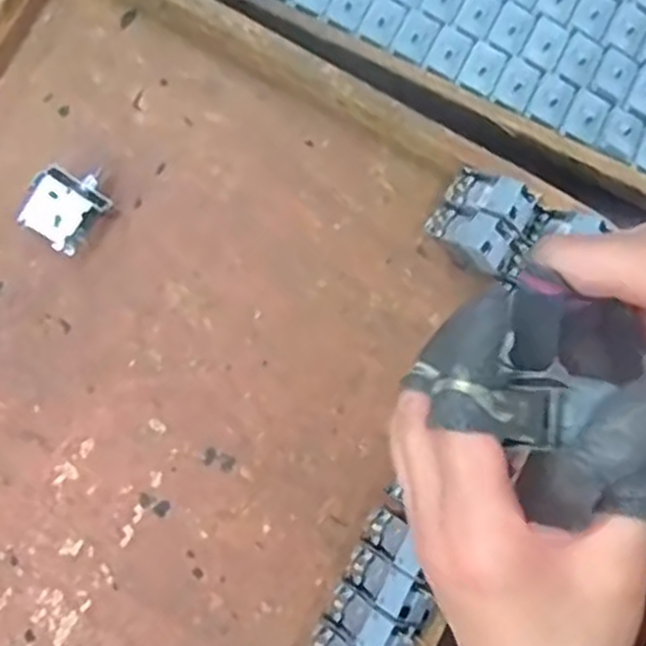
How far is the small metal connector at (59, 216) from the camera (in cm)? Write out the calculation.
Edges: (95, 174), (45, 241)
True span ≈ 4.9 cm
Apparent span = sqrt((95 - 45)^2 + (241 - 174)^2) = 84 px
Focal length ≈ 780 px
Depth = focal length * true span / apparent span = 780 * 4.9 / 84 = 45.5 cm
